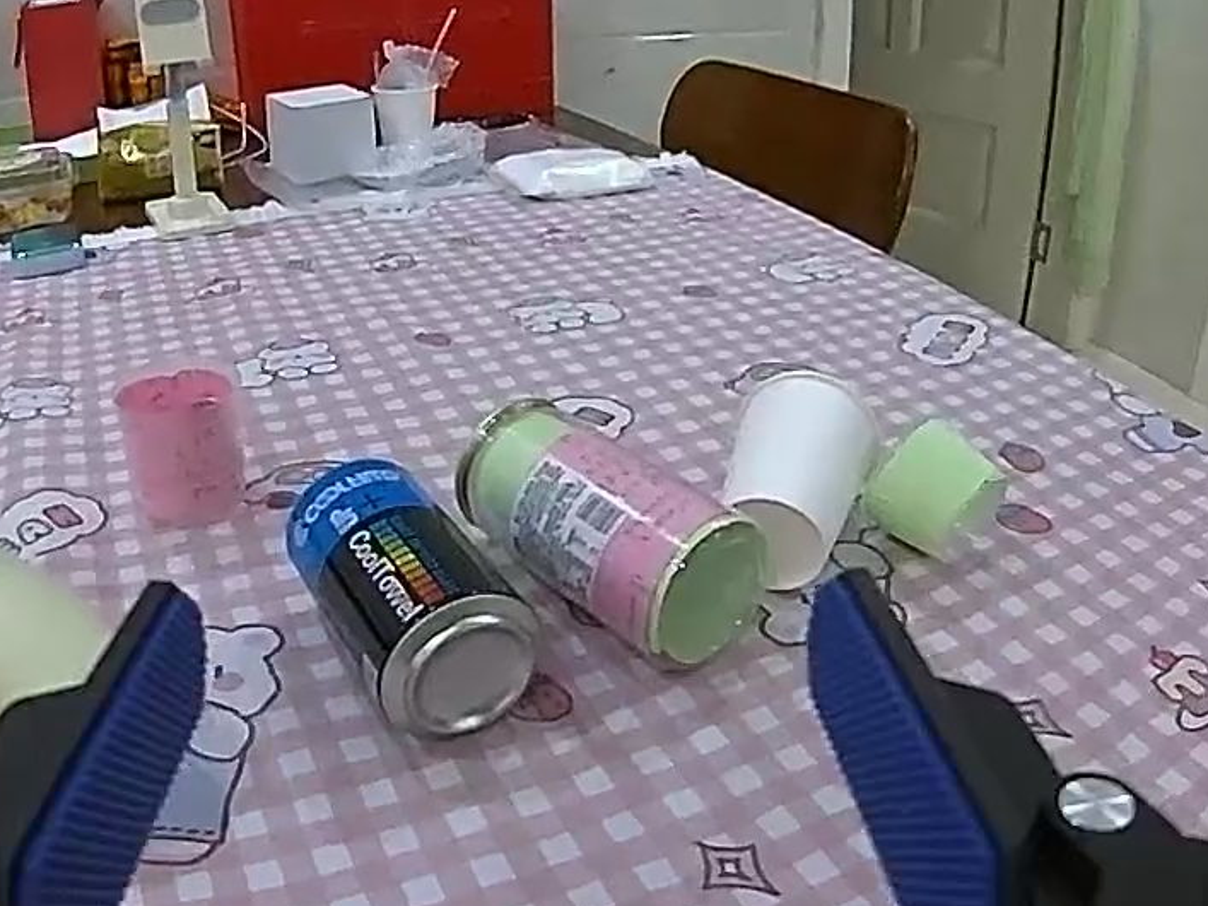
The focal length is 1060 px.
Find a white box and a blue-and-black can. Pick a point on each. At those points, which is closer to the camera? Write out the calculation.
White box: pixel (316, 130), depth ≈ 109.2 cm
Blue-and-black can: pixel (439, 640), depth ≈ 34.5 cm
Comparison: 34.5 < 109.2
Answer: blue-and-black can
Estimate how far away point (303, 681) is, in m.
0.401
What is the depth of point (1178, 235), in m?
2.085
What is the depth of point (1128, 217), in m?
2.205
